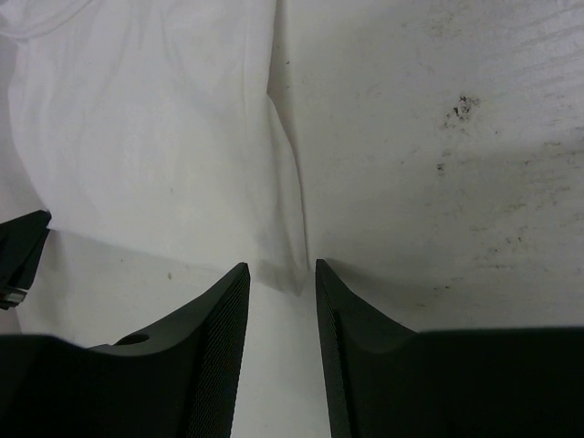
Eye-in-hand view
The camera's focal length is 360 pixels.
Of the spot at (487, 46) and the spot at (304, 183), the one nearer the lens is the spot at (487, 46).
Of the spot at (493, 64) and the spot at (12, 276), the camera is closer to the spot at (493, 64).
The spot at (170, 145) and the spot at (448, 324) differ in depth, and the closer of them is the spot at (448, 324).
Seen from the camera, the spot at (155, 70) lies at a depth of 20.1 cm.
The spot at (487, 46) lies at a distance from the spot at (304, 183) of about 7.8 cm.
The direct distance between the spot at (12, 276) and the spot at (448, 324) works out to 39.8 cm.
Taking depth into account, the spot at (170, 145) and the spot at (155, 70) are 4.2 cm apart.
